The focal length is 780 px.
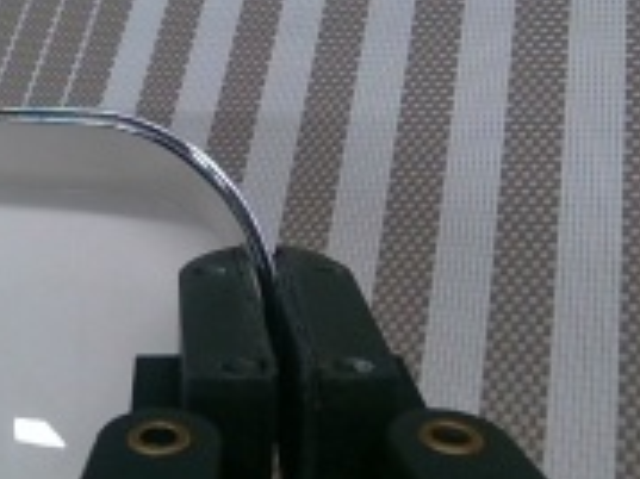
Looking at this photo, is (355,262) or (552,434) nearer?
(552,434)

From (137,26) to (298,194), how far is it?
0.08 metres

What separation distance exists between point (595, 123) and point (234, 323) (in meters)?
0.11

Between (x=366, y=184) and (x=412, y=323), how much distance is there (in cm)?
3.4

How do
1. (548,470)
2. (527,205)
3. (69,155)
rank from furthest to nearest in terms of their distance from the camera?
(527,205) → (548,470) → (69,155)

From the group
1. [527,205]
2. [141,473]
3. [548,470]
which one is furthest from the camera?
[527,205]

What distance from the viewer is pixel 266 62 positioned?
196 mm

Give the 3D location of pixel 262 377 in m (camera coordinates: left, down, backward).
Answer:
(0.006, 0.014, -0.077)

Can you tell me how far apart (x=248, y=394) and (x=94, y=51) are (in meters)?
0.16

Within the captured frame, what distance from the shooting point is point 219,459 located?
0.221ft

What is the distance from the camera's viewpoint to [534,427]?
145 mm

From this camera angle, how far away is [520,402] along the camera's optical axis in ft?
0.48

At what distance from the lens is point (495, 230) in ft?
0.54

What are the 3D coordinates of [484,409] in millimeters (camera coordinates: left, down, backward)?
(-29, 31, -148)

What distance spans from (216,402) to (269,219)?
102 mm

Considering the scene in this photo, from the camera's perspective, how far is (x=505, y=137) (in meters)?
0.17

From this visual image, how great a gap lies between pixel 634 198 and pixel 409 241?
43 mm

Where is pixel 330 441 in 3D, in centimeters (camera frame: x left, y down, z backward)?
(-0.1, 2.0, -7.7)

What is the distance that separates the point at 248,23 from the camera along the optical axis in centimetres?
20.3

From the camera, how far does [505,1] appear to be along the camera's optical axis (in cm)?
18.7

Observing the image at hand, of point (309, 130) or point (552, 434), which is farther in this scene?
point (309, 130)

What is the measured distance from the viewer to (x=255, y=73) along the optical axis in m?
0.20

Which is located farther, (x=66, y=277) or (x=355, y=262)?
(x=355, y=262)
